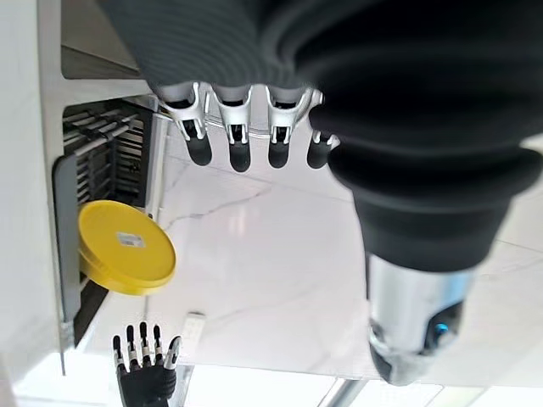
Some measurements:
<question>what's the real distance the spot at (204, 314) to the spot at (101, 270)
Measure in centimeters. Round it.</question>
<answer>roughly 67 centimeters</answer>
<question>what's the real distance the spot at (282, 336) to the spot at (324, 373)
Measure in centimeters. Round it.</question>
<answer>roughly 35 centimeters</answer>
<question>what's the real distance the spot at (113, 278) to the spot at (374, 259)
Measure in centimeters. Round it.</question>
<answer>roughly 40 centimeters</answer>
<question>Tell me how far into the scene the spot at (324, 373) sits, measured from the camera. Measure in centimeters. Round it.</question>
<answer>Somewhere near 124 centimeters.</answer>
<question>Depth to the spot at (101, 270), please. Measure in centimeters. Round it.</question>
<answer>It's 36 centimeters away.</answer>
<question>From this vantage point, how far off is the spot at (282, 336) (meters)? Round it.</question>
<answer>The camera is 1.09 meters from the spot at (282, 336).</answer>
